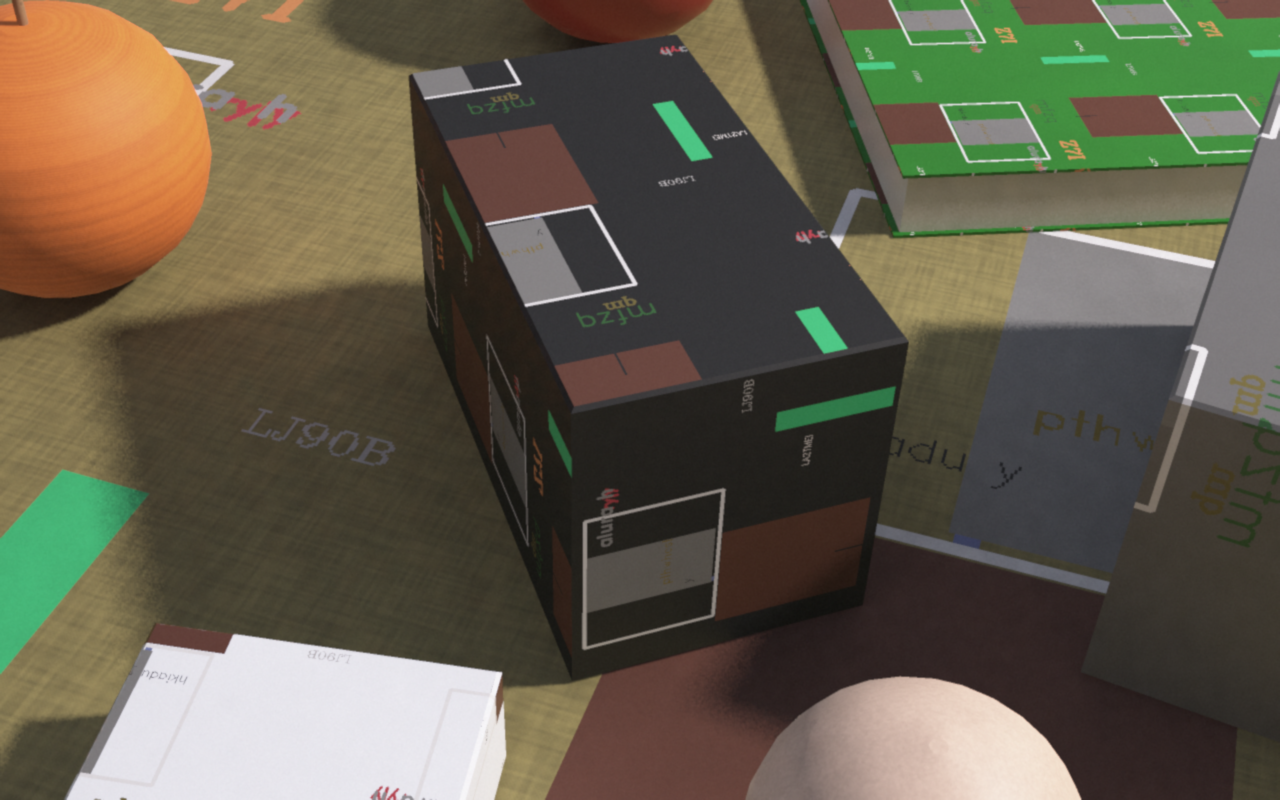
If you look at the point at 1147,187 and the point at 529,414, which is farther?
the point at 1147,187

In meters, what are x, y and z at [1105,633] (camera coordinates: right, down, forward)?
(0.092, 0.046, 0.315)

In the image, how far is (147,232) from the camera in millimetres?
386

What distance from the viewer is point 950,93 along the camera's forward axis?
1.506 feet

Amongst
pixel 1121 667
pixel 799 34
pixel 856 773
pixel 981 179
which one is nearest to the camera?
pixel 856 773

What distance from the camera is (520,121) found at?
13.45 inches

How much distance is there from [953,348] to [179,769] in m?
0.22

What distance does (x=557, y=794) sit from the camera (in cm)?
30.0

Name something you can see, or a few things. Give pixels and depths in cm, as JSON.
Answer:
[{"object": "box", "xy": [650, 350], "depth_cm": 28.4}]

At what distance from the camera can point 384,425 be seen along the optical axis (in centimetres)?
37.6

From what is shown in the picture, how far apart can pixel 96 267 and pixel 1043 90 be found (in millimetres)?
266

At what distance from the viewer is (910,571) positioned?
0.34 metres

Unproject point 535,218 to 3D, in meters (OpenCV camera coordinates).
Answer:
(-0.021, -0.036, 0.314)

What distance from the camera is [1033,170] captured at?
429mm

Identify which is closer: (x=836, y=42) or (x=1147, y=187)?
(x=1147, y=187)

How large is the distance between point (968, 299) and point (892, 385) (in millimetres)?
132

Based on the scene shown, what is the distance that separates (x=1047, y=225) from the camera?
0.44 m

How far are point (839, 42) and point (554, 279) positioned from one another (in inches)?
9.11
